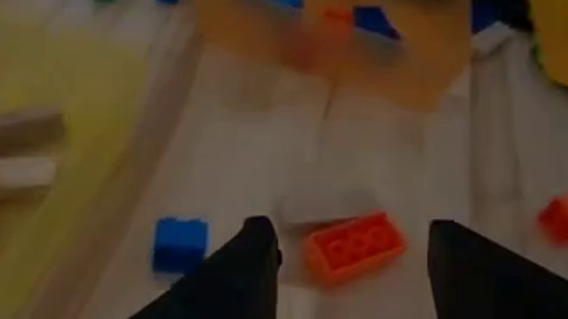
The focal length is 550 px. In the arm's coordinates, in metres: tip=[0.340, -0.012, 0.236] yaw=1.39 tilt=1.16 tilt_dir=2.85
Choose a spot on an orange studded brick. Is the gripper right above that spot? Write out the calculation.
Orange studded brick: pixel (355, 246)
Going straight down, the gripper lands: below the image
Offset right in the image ~ 0.074 m
Offset up in the image ~ 0.162 m
Image right, in the arm's axes = (cos(yaw), sin(yaw)) = (cos(1.39), sin(1.39)) = (0.180, 0.984)
Image up, in the arm's axes = (-sin(yaw), cos(yaw)) = (-0.984, 0.180)
Move = offset right * image right + offset up * image up = 0.074 * (0.180, 0.984) + 0.162 * (-0.984, 0.180) = (-0.146, 0.102) m
Goal = tip + move = (0.340, -0.012) + (-0.146, 0.102) = (0.194, 0.090) m
Length of the move = sqrt((-0.146)**2 + 0.102**2) = 0.178 m
Lined up (within 0.02 m)? 0.178 >= 0.02, so no
